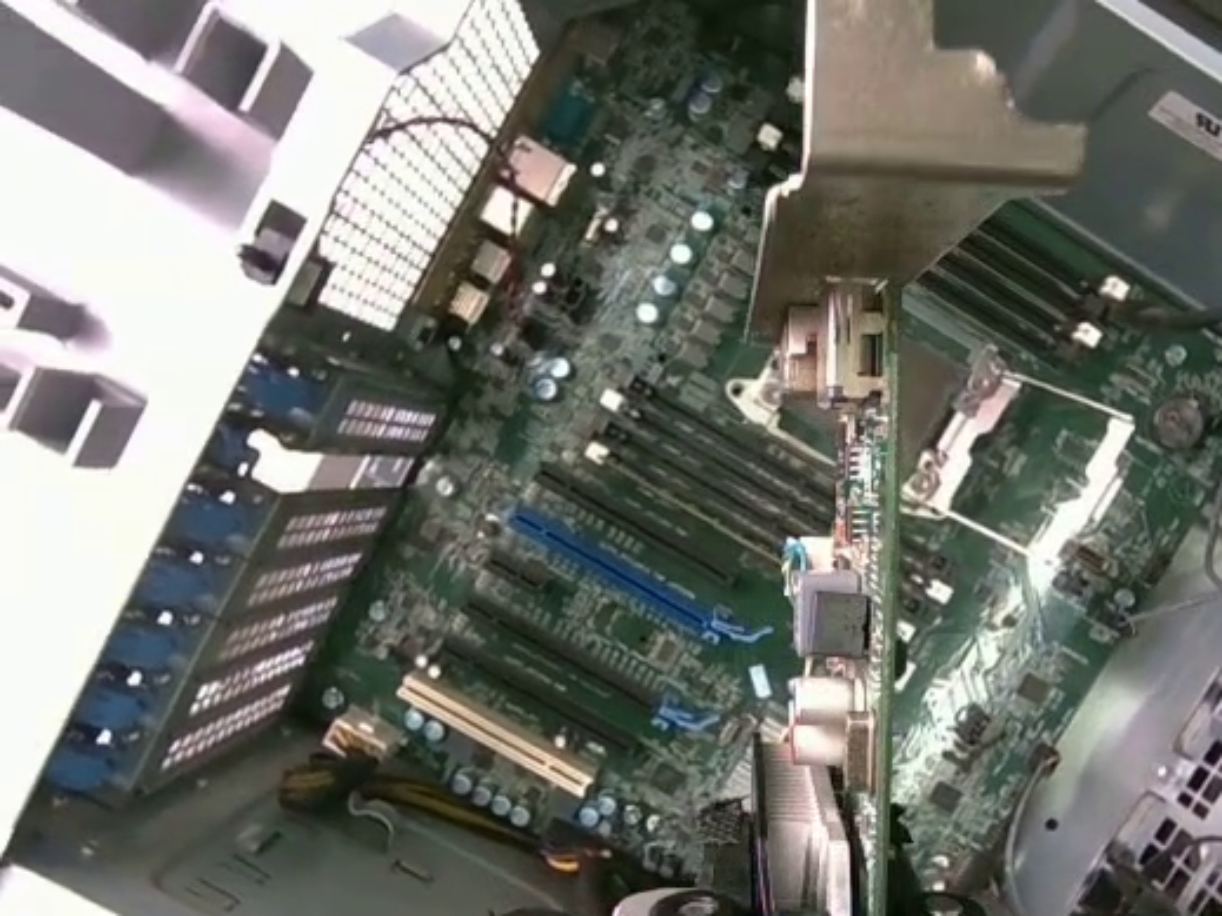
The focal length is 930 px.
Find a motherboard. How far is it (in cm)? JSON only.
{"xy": [566, 629], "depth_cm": 38.1}
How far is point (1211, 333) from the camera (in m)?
0.375
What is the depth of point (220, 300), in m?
0.220
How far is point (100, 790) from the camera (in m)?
0.273
